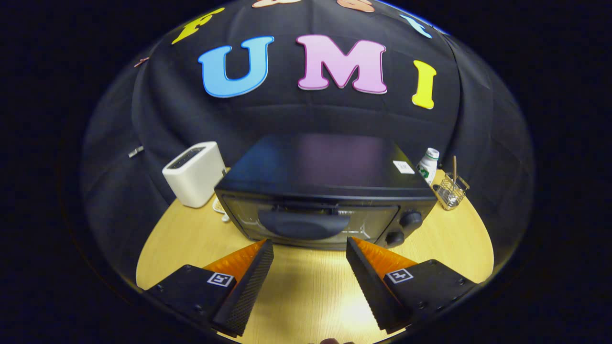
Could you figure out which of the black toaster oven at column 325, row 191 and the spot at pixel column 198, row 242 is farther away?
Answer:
the spot at pixel column 198, row 242
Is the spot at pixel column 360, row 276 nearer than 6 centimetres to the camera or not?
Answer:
no
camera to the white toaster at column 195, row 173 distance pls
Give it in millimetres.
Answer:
355 millimetres
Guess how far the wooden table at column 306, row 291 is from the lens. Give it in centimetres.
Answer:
20.8 centimetres
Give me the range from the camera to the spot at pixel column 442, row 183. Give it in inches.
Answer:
16.2 inches
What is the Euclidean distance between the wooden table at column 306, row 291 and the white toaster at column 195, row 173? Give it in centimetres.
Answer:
42.7 centimetres
